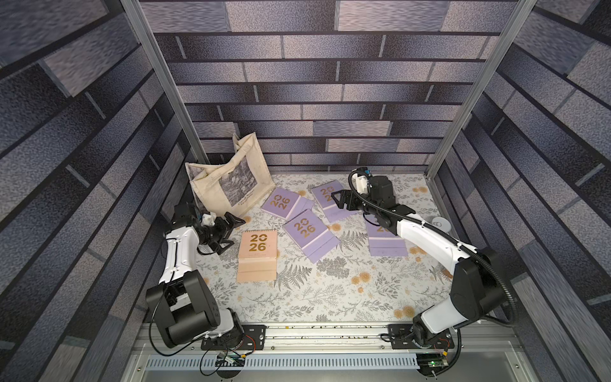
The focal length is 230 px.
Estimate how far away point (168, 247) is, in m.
0.530
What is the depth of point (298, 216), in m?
1.047
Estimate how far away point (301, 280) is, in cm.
87.8
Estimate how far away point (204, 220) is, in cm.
78.9
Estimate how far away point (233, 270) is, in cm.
90.5
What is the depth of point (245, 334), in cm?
75.8
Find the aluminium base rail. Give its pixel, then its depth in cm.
(263, 344), 74.4 cm
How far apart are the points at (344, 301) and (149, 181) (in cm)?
81.0
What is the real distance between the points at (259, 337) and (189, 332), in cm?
38.9
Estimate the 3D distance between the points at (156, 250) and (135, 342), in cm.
29.1
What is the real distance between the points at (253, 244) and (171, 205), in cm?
36.8
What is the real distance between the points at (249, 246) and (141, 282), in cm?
36.6
